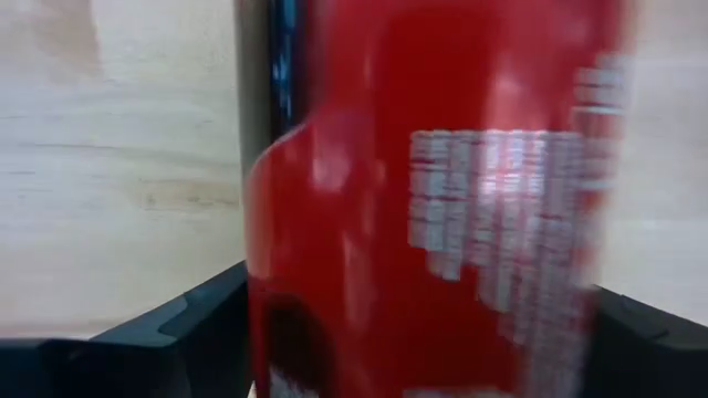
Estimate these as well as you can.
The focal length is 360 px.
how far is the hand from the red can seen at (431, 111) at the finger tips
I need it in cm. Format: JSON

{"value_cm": 6.5}

